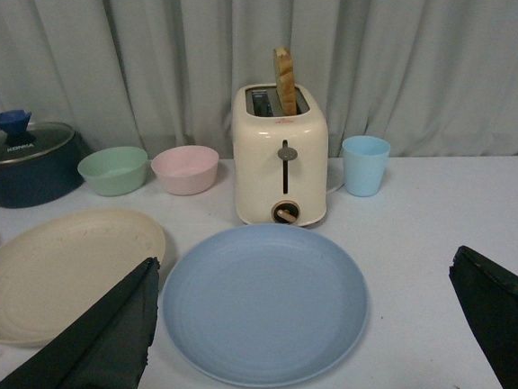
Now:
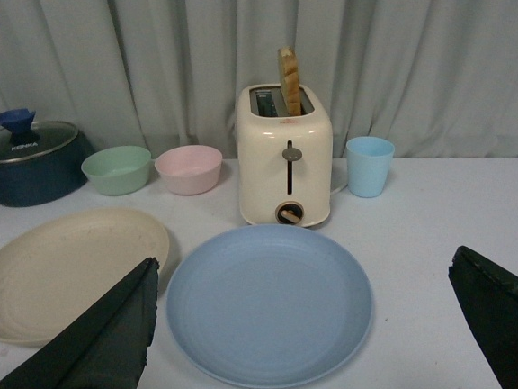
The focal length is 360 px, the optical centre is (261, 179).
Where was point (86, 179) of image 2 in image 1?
[83, 180]
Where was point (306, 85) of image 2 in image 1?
[301, 85]
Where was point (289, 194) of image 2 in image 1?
[284, 193]
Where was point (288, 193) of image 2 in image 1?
[284, 192]
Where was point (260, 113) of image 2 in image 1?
[256, 113]
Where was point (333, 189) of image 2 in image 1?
[329, 188]
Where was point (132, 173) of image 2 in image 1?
[129, 173]
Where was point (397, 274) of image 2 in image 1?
[392, 272]
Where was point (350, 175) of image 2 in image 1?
[346, 174]
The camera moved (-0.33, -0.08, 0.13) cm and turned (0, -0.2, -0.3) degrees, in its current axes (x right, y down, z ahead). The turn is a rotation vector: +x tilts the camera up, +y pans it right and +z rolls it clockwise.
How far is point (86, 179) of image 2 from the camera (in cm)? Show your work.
Same point in image 1: (83, 180)
Lens distortion: small
Without the rotation = (83, 180) rotated by (0, 0.2, 0.3) degrees = (85, 179)
Shift in x = 85 − 86 = -1 px, too small to triangulate
Depth ≈ 66.3 cm
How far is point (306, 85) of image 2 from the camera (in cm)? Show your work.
Same point in image 1: (301, 85)
Lens distortion: small
Without the rotation = (301, 85) rotated by (0, 0.2, 0.3) degrees = (303, 85)
Shift in x = 303 − 306 = -3 px, too small to triangulate
Depth ≈ 61.3 cm
